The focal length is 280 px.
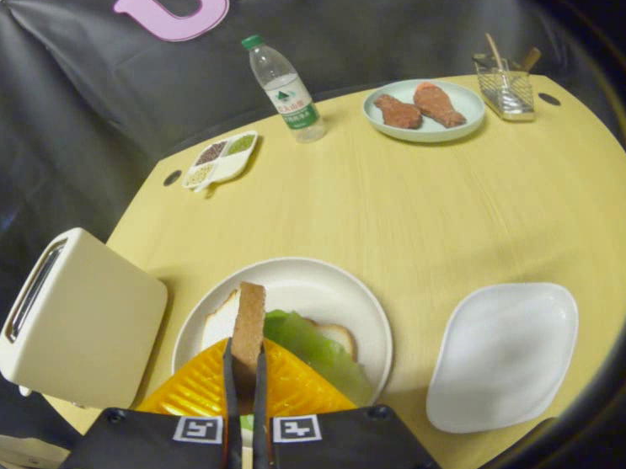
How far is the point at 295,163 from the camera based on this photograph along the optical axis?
1.412ft

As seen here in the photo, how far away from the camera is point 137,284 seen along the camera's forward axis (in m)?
0.264

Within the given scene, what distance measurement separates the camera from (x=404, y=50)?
49.0cm

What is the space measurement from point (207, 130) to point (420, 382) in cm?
84.0

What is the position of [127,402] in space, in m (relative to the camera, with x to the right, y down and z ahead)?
(-0.193, 0.225, 0.203)

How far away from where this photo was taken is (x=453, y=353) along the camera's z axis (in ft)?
0.608

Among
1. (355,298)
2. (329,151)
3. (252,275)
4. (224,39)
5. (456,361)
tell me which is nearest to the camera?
(456,361)

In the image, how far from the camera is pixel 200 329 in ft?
0.809

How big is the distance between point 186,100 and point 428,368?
84.2 centimetres

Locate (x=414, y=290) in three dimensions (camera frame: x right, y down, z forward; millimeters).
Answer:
(97, 57, 241)

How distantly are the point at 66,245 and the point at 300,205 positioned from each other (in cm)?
28.6

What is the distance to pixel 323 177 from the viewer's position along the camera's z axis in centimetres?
38.7

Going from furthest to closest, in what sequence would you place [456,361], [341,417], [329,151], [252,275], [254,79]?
[254,79] > [329,151] > [252,275] > [456,361] > [341,417]

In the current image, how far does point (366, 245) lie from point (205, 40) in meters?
0.669

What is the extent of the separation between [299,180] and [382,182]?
0.404ft

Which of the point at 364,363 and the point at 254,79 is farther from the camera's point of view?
the point at 254,79

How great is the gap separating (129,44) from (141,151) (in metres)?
0.432

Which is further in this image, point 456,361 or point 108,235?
point 108,235

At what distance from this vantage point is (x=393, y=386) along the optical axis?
18.9 centimetres

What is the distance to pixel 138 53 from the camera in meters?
0.478

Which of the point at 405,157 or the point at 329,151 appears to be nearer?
the point at 405,157

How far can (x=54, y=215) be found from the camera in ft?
1.755

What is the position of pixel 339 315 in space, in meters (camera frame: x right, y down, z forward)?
(0.026, 0.080, 0.231)
